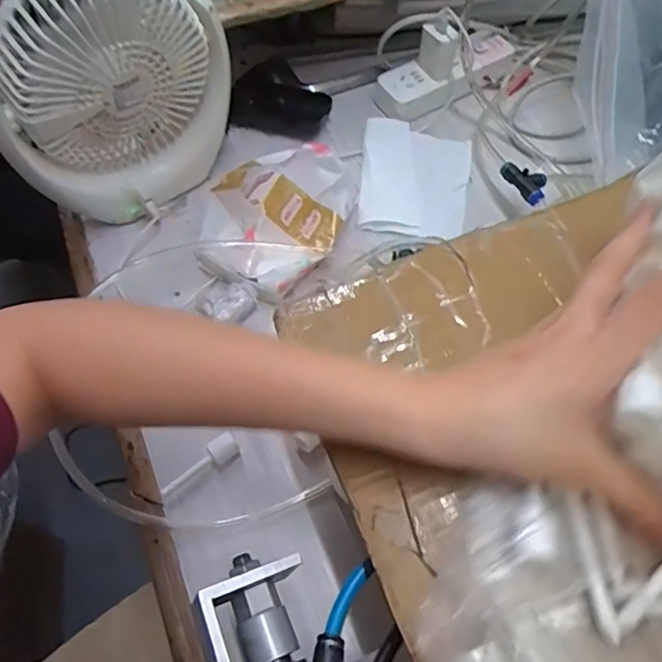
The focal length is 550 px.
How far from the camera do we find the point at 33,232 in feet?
2.83

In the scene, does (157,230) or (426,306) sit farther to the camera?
(157,230)

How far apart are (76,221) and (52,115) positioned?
0.13 m

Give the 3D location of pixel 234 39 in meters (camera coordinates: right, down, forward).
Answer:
(-0.110, -0.331, 0.617)

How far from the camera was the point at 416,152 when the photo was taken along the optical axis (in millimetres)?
580

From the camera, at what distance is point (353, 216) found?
0.53 m

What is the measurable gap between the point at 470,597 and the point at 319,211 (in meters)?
0.34

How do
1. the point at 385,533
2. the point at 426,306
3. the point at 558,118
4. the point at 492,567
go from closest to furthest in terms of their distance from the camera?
the point at 492,567
the point at 385,533
the point at 426,306
the point at 558,118

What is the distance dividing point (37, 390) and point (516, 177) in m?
0.43

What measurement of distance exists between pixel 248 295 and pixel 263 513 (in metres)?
0.19

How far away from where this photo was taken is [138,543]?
87.4 cm

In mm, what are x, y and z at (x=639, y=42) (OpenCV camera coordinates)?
(304, -285, 556)

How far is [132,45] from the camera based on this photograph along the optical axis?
0.41 metres

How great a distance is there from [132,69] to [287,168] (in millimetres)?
145

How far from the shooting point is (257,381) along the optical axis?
259 millimetres

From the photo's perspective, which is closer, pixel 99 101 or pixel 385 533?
pixel 385 533

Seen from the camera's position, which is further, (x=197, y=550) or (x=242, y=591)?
(x=197, y=550)

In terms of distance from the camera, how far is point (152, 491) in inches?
15.75

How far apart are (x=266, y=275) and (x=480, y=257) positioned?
0.641 ft

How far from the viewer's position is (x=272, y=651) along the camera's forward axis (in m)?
0.28

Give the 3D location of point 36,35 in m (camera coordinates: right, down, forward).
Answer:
(-0.205, -0.206, 0.373)

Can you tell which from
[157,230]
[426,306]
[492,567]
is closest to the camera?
[492,567]

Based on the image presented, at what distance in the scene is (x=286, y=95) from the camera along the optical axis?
0.61 metres
